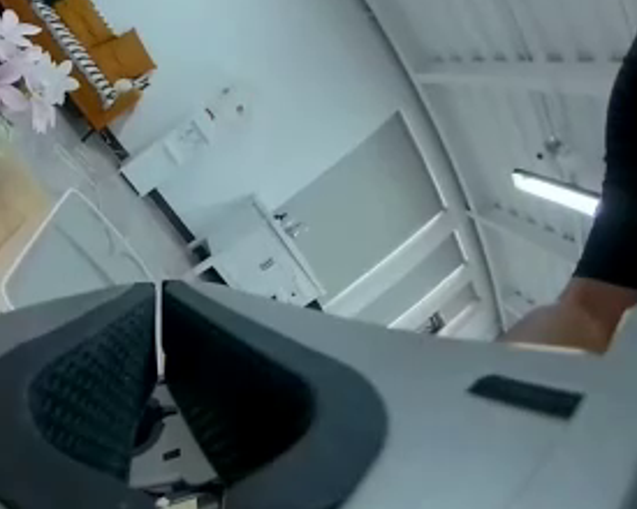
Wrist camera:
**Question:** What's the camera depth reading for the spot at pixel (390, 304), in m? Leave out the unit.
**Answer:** 5.00

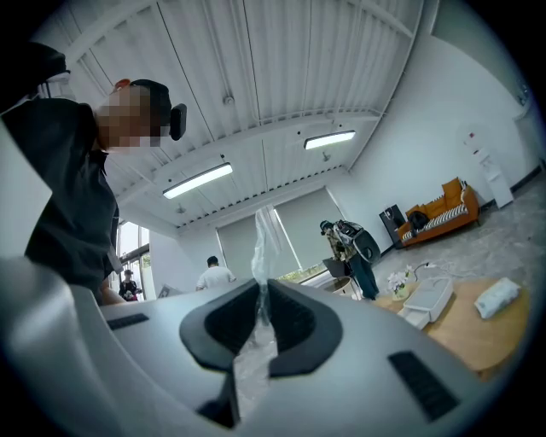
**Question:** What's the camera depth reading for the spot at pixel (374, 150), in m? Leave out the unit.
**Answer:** 2.60

